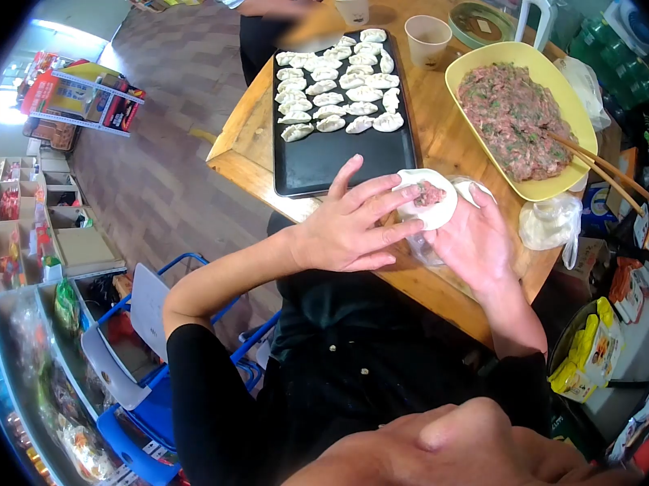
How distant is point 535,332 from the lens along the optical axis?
0.258m

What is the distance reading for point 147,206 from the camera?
53.44 inches

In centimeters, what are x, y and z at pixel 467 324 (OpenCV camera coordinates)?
(23.5, 13.5, 34.7)

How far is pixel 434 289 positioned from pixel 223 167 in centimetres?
43.5

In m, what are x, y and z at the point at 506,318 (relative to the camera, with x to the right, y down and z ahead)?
(0.245, 0.102, 0.261)

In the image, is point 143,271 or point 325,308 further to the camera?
point 143,271

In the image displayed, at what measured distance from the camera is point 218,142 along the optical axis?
1.452 ft

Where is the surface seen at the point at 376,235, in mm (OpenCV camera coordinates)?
(54, -8, 256)

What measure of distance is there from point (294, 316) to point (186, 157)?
1.191 metres

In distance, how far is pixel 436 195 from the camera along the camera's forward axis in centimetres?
26.1

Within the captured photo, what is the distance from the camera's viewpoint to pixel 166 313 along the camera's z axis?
0.310m

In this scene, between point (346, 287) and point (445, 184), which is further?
point (346, 287)

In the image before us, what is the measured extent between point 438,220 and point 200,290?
1.033ft

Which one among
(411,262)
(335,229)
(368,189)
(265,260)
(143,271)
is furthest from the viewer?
(143,271)

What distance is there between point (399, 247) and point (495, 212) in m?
0.168

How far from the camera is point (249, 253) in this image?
31.0 cm

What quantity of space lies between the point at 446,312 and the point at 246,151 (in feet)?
1.472

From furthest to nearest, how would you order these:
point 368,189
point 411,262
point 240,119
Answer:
point 240,119, point 411,262, point 368,189

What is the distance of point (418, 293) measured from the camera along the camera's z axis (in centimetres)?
36.4

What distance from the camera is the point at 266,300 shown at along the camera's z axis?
3.728 ft

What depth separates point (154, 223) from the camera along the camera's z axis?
133.1 cm

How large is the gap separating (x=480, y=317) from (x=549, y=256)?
17.0 cm

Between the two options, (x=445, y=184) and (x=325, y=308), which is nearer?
(x=445, y=184)
